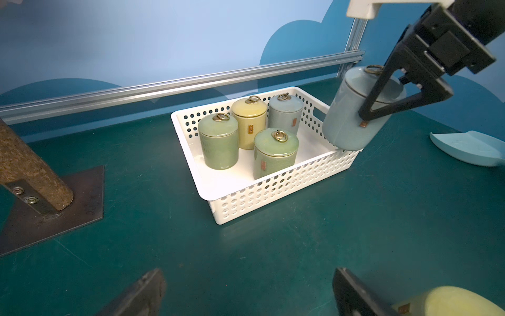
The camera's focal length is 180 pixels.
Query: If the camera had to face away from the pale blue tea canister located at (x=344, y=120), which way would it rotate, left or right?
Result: left
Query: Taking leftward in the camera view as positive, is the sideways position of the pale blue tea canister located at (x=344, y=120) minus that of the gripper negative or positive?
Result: negative
